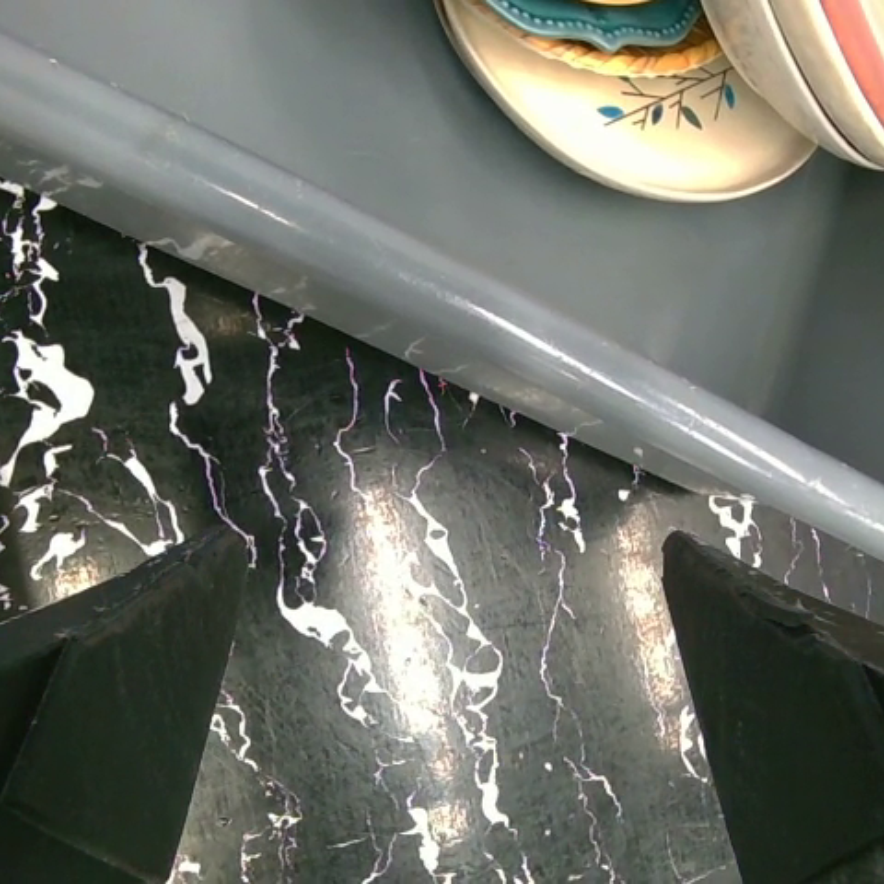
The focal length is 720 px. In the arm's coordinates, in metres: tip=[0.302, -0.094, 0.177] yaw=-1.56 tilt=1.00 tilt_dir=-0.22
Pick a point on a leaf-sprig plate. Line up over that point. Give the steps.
Leaf-sprig plate: at (649, 129)
Going straight down, the gripper lands at: (332, 527)
Offset right in the picture ~ 0.128 m
Offset up in the picture ~ 0.179 m
Picture right, in the arm's axes = (cos(yaw), sin(yaw)) = (cos(-1.56), sin(-1.56)) = (0.011, -1.000)
Picture up, in the arm's axes = (-sin(yaw), cos(yaw)) = (1.000, 0.011)
Move = offset right * picture right + offset up * picture up = 0.128 * (0.011, -1.000) + 0.179 * (1.000, 0.011) = (0.180, -0.126) m
Target = tip + move = (0.302, -0.094) + (0.180, -0.126) = (0.482, -0.220) m
Distance to move = sqrt(0.180**2 + (-0.126)**2) = 0.220 m
Lined up already (within 0.02 m)? 0.220 >= 0.02, so no
